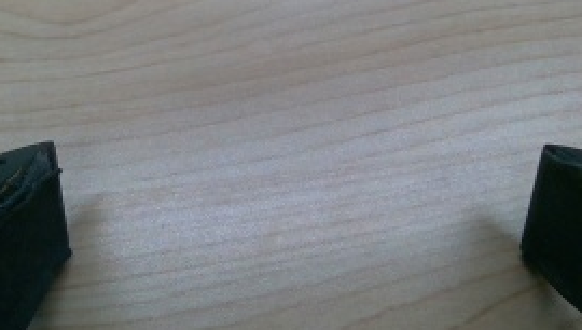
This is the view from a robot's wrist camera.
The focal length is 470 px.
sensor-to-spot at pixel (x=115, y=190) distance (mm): 122
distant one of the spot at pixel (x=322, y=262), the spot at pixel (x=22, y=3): spot at pixel (x=22, y=3)
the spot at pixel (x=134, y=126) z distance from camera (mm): 130
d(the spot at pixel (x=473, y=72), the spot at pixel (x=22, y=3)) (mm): 144
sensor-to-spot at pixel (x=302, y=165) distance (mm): 129
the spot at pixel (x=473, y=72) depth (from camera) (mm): 144
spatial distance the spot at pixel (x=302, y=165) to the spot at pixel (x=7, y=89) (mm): 91
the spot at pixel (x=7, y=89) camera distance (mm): 131
